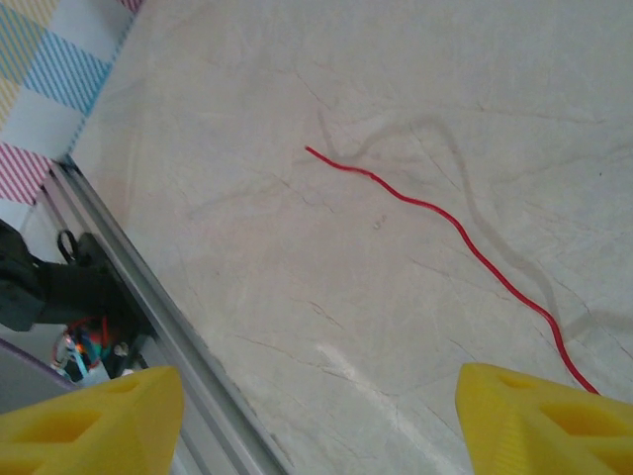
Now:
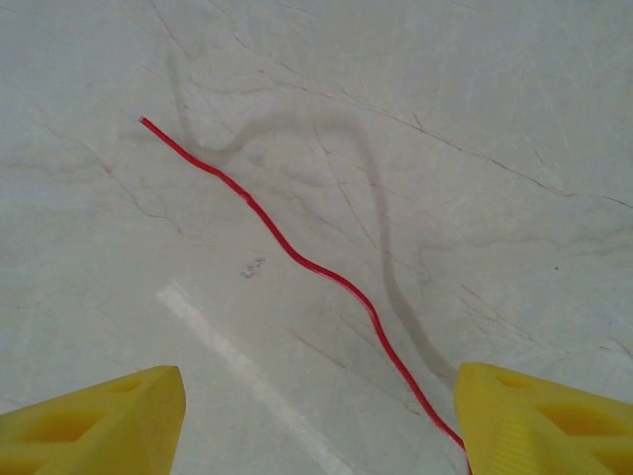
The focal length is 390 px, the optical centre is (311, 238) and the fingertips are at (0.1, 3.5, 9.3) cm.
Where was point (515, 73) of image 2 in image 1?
[545, 55]
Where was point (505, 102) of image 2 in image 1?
[540, 75]
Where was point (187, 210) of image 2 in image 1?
[335, 196]
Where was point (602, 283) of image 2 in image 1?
out of view
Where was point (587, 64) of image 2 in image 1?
[599, 34]
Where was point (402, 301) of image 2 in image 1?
[484, 222]
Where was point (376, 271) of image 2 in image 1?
[463, 206]
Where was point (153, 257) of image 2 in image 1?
[317, 230]
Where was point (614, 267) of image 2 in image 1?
out of view
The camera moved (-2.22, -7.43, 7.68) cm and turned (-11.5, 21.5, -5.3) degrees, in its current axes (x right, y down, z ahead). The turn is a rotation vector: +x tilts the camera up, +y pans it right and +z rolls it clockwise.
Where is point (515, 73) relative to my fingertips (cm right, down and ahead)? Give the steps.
Match in image 1: (545, 55)
Lens distortion: small
With the camera's turn undone = (545, 55) rotated by (11.5, -21.5, 5.3) degrees = (408, 1)
Parallax in x = 408 − 515 = -107 px
Pixels from centre = 408 − 311 = 97 px
Depth = (focal length × move right − pixels from centre × move ahead) ÷ parallax = (390 × (-2.22) − 97 × 7.68) ÷ (-107) = (-865.8 − 744.96) ÷ (-107) = -1610.76 ÷ (-107) = 15.1 cm
Right of the camera = (x − centre x) × depth ÷ focal length = (515 − 311) × 15.1 ÷ 390 = 7.9 cm
Down from the camera = (y − centre y) × depth ÷ focal length = (73 − 238) × 15.1 ÷ 390 = -6.4 cm
Offset = (right, down, depth) − fingertips = (7.9, -6.4, 15.1) − (0.1, 3.5, 9.3) = (7.8, -9.9, 5.8) cm
Is that point where the fingertips would close? no
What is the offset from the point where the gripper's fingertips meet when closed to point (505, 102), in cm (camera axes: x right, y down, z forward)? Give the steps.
Match in image 1: (540, 75)
Lens distortion: small
With the camera's turn undone = (540, 75) rotated by (11.5, -21.5, 5.3) degrees = (401, 21)
Parallax in x = 401 − 505 = -104 px
Pixels from centre = 401 − 311 = 90 px
Depth = (focal length × move right − pixels from centre × move ahead) ÷ parallax = (390 × (-2.22) − 90 × 7.68) ÷ (-104) = (-865.8 − 691.2) ÷ (-104) = -1557 ÷ (-104) = 15.0 cm
Right of the camera = (x − centre x) × depth ÷ focal length = (505 − 311) × 15.0 ÷ 390 = 7.5 cm
Down from the camera = (y − centre y) × depth ÷ focal length = (102 − 238) × 15.0 ÷ 390 = -5.2 cm
Offset = (right, down, depth) − fingertips = (7.5, -5.2, 15.0) − (0.1, 3.5, 9.3) = (7.4, -8.7, 5.7) cm
Is that point where the fingertips would close? no
